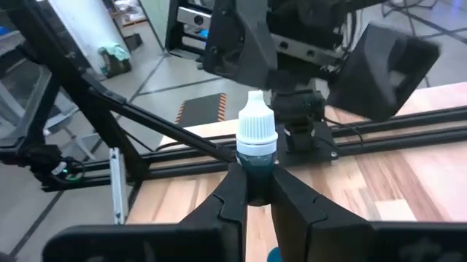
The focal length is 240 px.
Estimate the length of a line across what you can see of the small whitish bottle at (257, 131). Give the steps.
Real span ≈ 4.9 cm
Opposite edges: (257, 91), (257, 205)
Span in pixels = 205 - 91 = 114 px
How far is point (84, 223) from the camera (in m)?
1.59
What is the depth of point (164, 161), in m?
0.56
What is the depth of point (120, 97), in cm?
41.7
